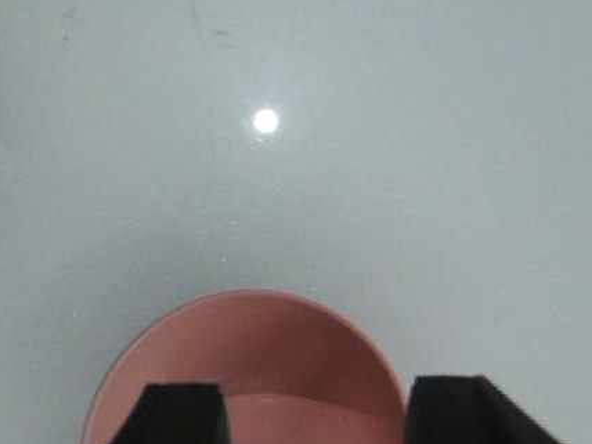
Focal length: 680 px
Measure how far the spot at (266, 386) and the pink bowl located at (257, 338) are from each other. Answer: approximately 2.8 centimetres
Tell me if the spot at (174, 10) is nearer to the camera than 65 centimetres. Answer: yes
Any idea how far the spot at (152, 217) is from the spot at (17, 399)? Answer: approximately 11.1 centimetres
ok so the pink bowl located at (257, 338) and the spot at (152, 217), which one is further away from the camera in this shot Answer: the spot at (152, 217)
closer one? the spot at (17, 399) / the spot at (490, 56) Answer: the spot at (17, 399)
